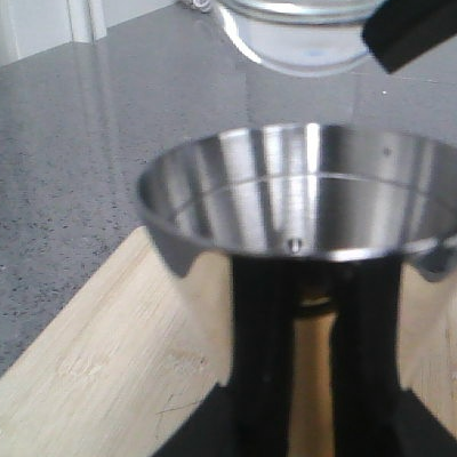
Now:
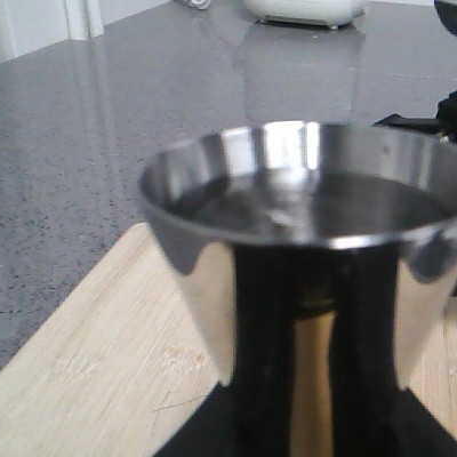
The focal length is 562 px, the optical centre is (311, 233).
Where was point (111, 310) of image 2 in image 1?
[115, 312]
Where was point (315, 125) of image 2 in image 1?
moved
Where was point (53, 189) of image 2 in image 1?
[56, 191]
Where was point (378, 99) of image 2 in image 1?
[380, 102]
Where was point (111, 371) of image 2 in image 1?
[115, 374]
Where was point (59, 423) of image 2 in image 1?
[64, 425]
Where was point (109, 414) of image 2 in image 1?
[113, 416]
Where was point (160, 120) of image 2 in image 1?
[163, 122]
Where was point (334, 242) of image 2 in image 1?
moved
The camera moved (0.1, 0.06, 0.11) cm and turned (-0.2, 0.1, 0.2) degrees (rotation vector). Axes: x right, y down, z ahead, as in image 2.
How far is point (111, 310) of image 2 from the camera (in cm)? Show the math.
Same point in image 1: (115, 312)
Lens distortion: small
Without the rotation = (115, 312) rotated by (0.2, -0.1, -0.2) degrees = (114, 311)
Disparity in x = 114 - 111 = 3 px, too small to triangulate
Depth ≈ 26.3 cm
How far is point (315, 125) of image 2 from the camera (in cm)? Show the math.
Same point in image 1: it moved, so can't triangulate
Depth ≈ 10.4 cm
